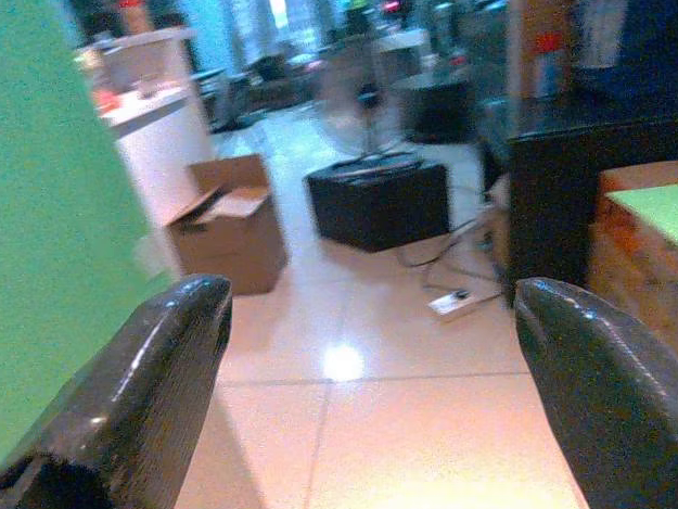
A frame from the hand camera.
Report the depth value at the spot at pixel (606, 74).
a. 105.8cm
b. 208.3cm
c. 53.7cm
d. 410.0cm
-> a.
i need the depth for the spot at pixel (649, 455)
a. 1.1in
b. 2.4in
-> b.
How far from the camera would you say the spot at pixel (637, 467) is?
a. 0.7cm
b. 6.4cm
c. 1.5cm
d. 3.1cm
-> b.
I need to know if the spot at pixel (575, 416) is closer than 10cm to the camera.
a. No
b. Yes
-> b.
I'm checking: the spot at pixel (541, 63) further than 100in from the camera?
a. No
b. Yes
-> a.
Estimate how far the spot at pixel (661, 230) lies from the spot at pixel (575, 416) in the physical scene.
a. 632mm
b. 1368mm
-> a.
